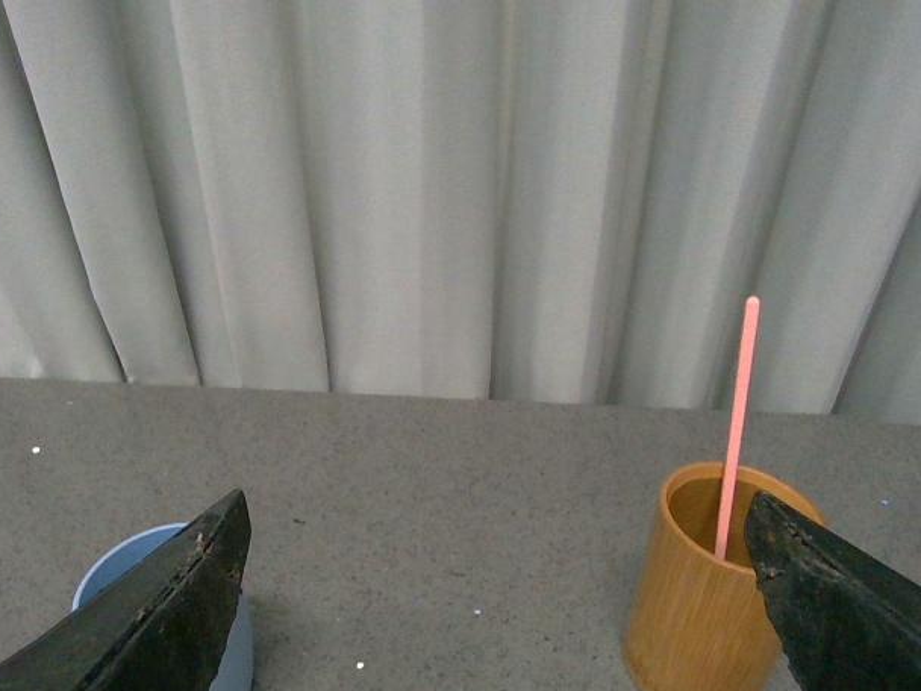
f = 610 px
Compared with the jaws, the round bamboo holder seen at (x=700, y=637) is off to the right.
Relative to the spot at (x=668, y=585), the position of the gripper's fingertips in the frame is higher.
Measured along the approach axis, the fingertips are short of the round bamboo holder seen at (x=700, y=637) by 12.4 centimetres.
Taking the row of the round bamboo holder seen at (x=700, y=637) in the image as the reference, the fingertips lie above it.
